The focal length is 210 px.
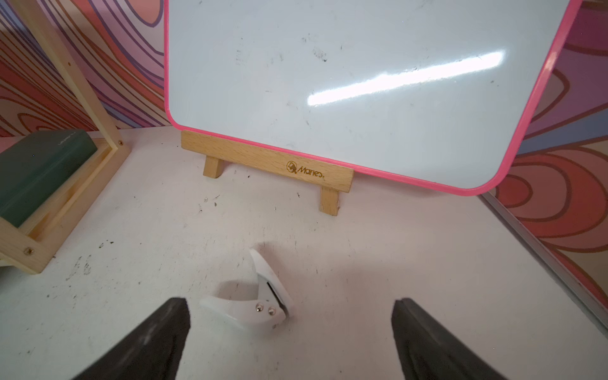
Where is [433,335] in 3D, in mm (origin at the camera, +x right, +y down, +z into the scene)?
(47, 46, 72)

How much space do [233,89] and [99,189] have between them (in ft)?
0.68

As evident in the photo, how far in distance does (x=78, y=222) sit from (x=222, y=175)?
0.16 m

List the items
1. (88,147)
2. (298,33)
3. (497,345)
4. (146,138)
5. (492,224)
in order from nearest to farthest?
(497,345), (298,33), (492,224), (88,147), (146,138)

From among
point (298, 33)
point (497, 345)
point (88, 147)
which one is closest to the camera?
point (497, 345)

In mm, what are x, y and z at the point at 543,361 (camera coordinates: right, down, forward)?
(168, 107, 143)

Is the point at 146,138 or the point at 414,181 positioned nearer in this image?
the point at 414,181

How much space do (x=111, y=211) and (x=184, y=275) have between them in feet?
0.44

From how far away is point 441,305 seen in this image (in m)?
0.17

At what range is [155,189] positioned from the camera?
26.8 centimetres

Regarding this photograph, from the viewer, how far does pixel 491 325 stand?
0.519ft

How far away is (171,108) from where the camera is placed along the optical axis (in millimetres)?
262

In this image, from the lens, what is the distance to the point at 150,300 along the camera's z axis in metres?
0.18

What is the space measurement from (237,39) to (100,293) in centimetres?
25.2

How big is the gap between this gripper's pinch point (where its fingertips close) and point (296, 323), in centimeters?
8.1

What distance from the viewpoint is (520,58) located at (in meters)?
0.15

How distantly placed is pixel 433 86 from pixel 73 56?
50.7 cm

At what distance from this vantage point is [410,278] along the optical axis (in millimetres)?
183

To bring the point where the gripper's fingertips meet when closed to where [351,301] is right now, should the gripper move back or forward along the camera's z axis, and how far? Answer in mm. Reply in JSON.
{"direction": "forward", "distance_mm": 77}

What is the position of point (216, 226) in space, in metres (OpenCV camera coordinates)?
(-0.083, 0.037, 0.227)

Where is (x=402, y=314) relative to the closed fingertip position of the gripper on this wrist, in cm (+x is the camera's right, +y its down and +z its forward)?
(4.5, -0.1, -0.5)

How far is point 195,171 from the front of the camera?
11.41 inches

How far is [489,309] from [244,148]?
24.4 centimetres

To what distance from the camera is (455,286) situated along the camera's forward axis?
0.584 feet

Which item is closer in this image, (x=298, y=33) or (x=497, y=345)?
(x=497, y=345)

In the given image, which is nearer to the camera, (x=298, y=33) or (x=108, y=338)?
(x=108, y=338)

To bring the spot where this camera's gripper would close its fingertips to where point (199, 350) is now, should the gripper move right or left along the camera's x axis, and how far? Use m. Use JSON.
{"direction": "left", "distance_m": 0.068}
